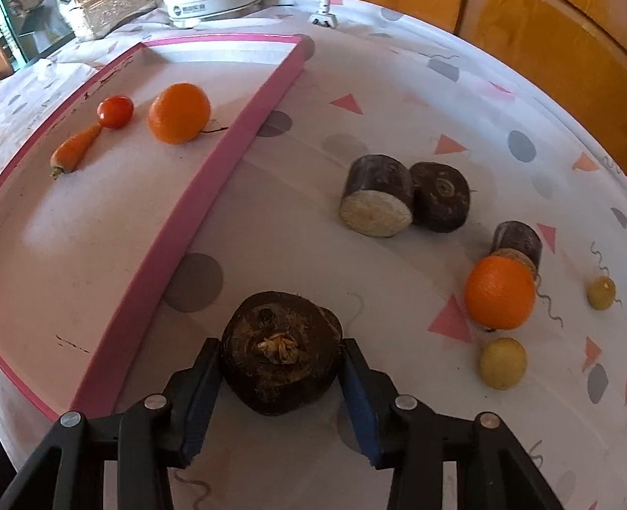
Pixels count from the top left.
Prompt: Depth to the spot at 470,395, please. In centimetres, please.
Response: 11.8

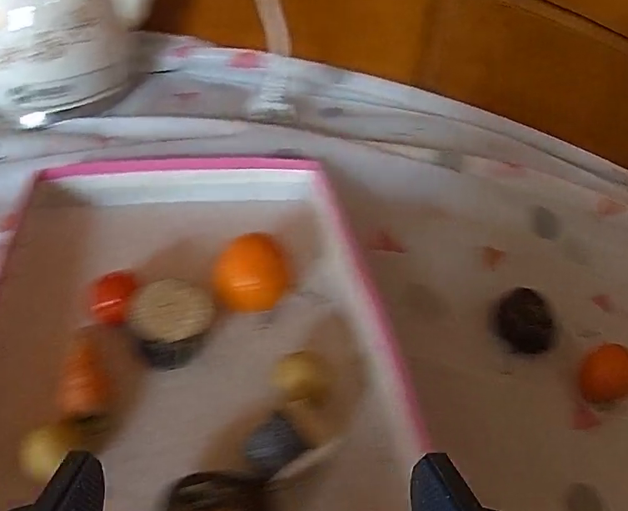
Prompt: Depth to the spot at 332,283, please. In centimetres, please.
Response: 29.2

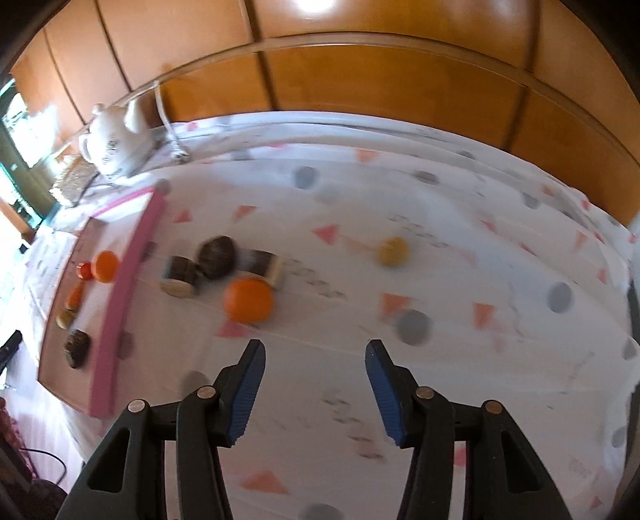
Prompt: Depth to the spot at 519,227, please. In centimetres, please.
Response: 20.0

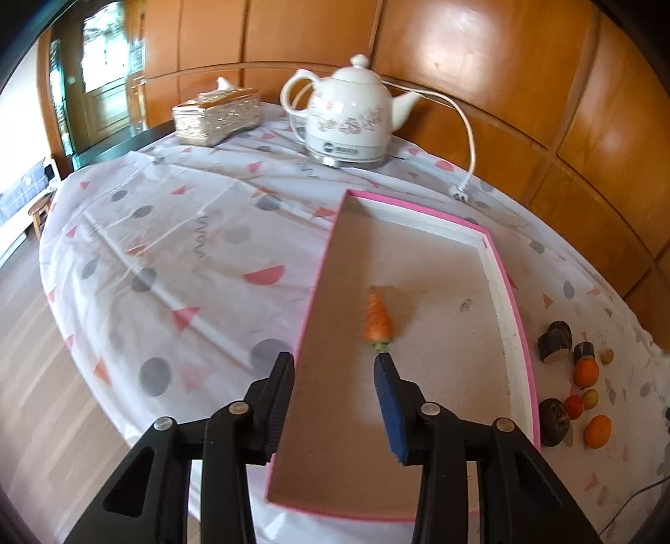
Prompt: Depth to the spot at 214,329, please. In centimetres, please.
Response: 18.1

